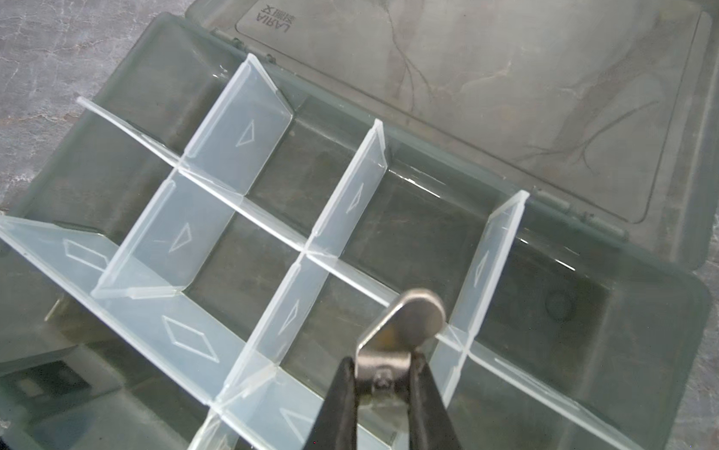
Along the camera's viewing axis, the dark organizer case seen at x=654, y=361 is 11.2 centimetres out.
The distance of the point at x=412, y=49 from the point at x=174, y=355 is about 20.8 centimetres.
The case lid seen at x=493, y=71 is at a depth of 17.9 centimetres.
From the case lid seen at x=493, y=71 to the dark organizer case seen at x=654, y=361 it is 16.4 centimetres.
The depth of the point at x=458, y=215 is 16.6 centimetres.
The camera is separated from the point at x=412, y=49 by 19.1 centimetres.
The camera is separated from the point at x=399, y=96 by 18.6 centimetres.
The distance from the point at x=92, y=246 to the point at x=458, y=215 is 21.1 centimetres.
